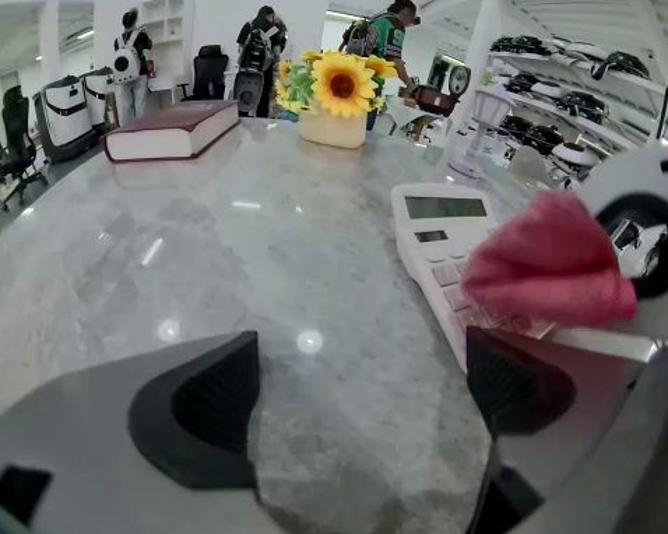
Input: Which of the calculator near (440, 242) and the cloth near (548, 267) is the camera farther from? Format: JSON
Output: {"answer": "calculator"}
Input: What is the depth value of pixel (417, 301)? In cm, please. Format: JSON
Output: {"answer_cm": 14.2}
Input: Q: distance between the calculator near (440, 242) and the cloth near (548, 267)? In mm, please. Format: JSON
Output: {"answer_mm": 83}
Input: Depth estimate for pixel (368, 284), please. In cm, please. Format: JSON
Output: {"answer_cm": 14.8}
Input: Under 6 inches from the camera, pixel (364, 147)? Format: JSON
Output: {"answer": false}
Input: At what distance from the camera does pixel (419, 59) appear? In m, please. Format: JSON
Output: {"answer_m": 3.038}
